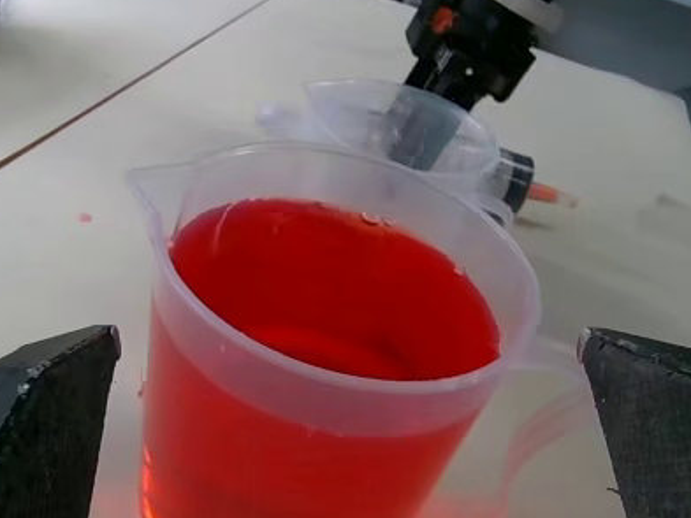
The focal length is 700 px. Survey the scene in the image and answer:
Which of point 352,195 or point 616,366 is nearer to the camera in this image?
point 616,366

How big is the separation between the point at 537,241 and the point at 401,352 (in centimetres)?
21.7

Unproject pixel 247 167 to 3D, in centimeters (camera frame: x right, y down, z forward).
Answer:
(-2.7, -2.5, 18.8)

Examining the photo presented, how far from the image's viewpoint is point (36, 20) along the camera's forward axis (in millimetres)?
455

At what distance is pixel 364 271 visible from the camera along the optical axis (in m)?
0.206

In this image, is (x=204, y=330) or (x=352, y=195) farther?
(x=352, y=195)

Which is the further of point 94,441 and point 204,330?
point 204,330

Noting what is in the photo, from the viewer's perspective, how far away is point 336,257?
0.677ft

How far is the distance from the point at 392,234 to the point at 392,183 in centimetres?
1.5

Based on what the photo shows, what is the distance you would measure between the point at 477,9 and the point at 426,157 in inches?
2.82

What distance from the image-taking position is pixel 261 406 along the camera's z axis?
13.8 centimetres

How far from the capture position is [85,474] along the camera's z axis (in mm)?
81

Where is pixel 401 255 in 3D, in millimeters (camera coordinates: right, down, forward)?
(16, -1, 202)

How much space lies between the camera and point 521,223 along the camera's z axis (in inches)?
16.15

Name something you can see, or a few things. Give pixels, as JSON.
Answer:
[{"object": "clear cup", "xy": [398, 122]}]

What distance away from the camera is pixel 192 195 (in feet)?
0.569

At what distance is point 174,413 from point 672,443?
0.344 ft

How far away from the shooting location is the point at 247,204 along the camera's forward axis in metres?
0.190
